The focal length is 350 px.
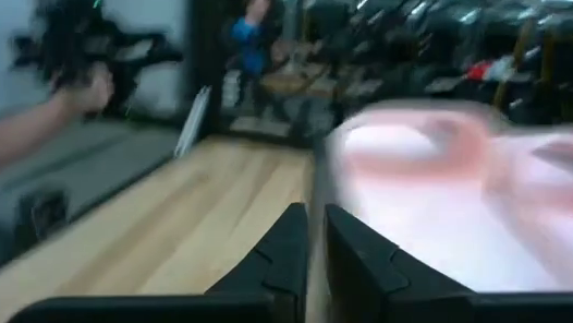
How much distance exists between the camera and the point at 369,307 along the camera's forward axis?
6.8 cm

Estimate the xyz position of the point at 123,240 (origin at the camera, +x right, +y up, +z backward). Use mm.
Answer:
(-190, -92, -417)

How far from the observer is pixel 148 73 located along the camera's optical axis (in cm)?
85.6

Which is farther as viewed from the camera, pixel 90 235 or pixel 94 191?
pixel 94 191

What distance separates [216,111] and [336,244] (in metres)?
0.726

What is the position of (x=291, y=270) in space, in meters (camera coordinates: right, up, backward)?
(0.001, -0.020, -0.067)

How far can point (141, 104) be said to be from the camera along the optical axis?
0.856 metres

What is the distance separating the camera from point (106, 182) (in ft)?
1.805

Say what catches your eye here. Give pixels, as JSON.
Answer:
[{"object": "pink slides", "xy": [487, 203]}]

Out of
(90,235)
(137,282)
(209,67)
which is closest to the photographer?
(137,282)

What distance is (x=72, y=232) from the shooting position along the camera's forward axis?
1.377 feet

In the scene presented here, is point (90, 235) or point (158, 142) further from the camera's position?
point (158, 142)

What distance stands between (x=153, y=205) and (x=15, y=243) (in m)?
0.157

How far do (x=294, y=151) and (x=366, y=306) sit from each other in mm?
696

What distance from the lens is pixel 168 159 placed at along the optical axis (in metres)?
0.657

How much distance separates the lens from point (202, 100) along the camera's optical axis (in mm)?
753

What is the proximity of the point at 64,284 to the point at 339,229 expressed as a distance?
0.355 metres

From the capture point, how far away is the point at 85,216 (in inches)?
17.92
